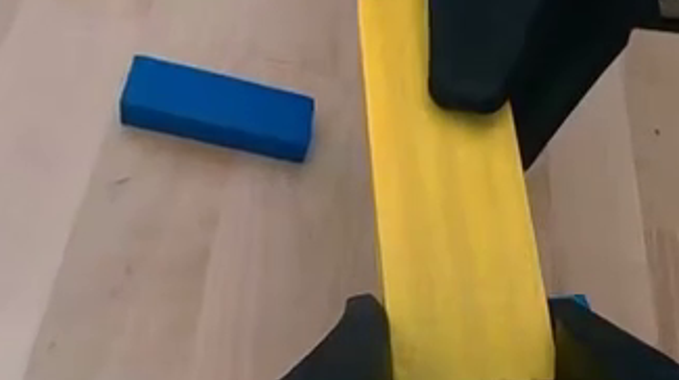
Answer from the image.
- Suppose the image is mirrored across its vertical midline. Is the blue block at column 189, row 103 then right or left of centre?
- Right
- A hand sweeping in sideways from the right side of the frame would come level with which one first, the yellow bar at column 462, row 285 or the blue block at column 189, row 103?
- The yellow bar
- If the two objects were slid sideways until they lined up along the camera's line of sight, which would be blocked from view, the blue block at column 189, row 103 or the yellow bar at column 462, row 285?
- The blue block
